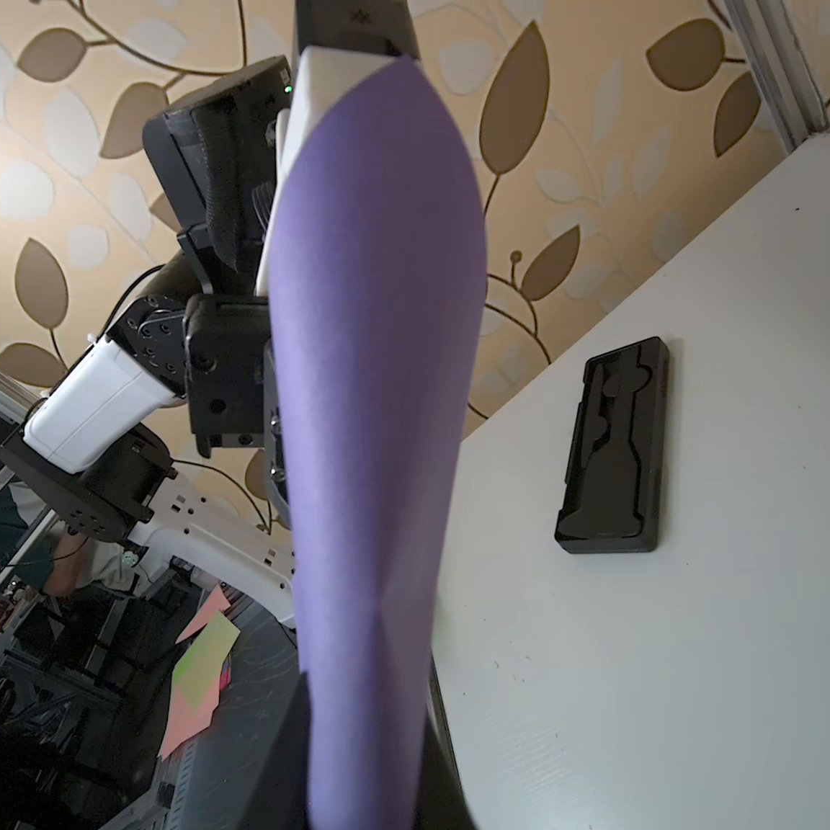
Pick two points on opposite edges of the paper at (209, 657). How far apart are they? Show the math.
Physical size: about 17.1 cm
Edges: (181, 696), (234, 625)
Size in pixels = sqrt((234 - 181)^2 + (696 - 625)^2) = 89 px
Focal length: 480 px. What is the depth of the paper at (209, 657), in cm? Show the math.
Distance = focal length * physical size / size in pixels = 480 * 17.1 / 89 = 92.2 cm
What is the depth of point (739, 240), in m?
0.589
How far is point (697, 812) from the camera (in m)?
0.319
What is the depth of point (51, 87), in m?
0.593
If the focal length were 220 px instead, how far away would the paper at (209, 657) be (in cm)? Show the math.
Distance = focal length * physical size / size in pixels = 220 * 17.1 / 89 = 42.3 cm
